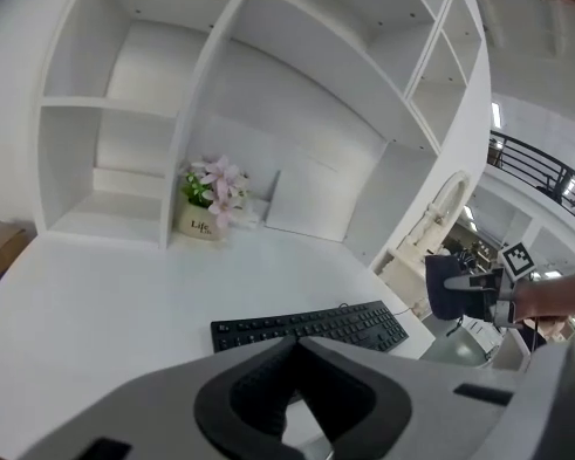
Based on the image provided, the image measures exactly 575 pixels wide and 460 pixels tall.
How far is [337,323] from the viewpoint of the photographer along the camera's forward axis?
0.294 meters

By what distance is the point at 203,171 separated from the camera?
1.116ft

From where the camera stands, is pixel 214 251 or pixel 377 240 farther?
pixel 377 240

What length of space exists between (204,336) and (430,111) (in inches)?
37.40

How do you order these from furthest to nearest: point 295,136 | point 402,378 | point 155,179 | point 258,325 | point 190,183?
1. point 295,136
2. point 155,179
3. point 190,183
4. point 258,325
5. point 402,378

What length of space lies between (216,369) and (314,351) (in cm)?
5.0

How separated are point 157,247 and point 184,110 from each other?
253mm

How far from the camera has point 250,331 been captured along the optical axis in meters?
0.217

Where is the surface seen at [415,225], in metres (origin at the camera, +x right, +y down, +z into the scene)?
(0.971, -0.060, 1.175)

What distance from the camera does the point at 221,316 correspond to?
0.803 ft

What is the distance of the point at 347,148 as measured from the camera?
0.640m

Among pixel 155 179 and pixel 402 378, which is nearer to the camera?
pixel 402 378

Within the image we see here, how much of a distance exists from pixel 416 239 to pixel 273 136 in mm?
1320

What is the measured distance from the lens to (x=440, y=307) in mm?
274

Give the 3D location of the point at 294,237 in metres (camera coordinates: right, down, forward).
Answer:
(0.025, 0.025, 0.647)

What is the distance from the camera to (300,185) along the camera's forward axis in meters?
0.637

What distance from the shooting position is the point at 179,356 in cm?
16.4

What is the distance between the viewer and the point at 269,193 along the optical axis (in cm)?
61.8

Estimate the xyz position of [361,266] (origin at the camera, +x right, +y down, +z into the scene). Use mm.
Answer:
(296, 142, 663)

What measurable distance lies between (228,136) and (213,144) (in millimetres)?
49

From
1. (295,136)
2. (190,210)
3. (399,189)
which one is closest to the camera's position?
(190,210)

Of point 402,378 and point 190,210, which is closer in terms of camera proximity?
point 402,378

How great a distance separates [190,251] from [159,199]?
24.2cm
